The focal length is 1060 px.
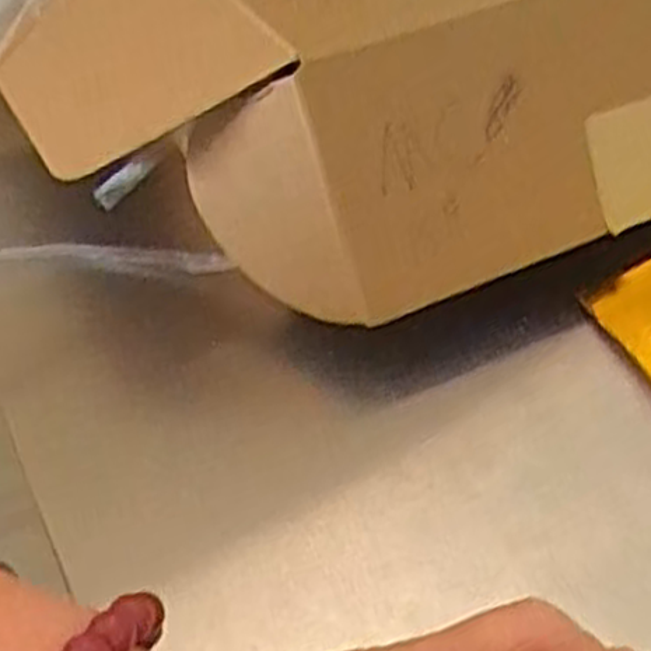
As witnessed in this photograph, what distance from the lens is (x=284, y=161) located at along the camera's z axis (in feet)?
1.069

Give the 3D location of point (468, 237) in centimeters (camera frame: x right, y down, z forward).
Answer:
(4.5, -2.8, 33.5)

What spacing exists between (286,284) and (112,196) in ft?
0.226

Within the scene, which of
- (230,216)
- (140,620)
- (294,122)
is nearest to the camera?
(140,620)

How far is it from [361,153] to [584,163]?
8.1cm

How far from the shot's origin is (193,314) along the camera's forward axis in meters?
0.399

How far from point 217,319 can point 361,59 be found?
4.72 inches

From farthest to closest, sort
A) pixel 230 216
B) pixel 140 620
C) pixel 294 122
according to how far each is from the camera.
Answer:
pixel 230 216 → pixel 294 122 → pixel 140 620

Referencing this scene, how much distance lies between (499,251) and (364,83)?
71 mm

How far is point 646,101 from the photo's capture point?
0.358m

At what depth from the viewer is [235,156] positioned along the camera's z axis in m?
0.340

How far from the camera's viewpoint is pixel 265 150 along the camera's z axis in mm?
329

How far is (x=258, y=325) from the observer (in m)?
0.380

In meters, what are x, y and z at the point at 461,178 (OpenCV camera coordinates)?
(0.043, -0.046, 0.332)

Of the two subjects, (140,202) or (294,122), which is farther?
(140,202)

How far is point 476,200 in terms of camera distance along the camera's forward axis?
0.335 m

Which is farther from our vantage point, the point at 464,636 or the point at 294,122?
the point at 294,122

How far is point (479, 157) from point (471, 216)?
0.019 meters

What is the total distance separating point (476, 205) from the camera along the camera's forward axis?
0.335 metres

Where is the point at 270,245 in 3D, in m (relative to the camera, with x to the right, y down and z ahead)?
(-0.018, -0.026, 0.344)

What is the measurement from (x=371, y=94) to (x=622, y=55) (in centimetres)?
9.2

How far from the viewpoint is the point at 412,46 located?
0.320 meters
